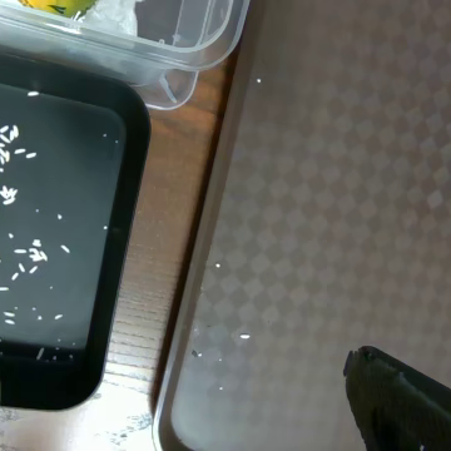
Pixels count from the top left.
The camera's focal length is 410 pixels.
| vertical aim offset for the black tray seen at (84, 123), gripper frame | up 0.8 inches |
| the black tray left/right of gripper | left |
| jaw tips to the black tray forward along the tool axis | 7.1 inches |
